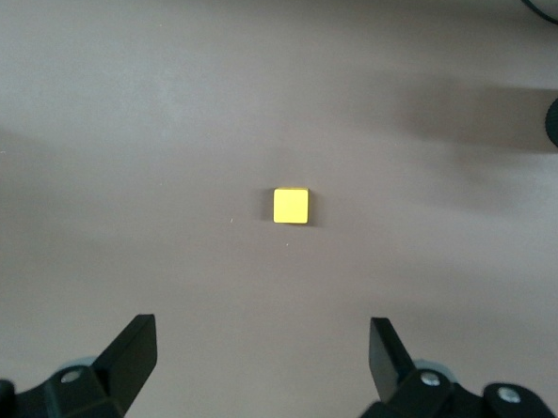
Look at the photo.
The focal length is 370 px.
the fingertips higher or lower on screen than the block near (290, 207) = lower
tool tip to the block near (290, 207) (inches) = 14.6
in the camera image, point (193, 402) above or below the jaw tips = below
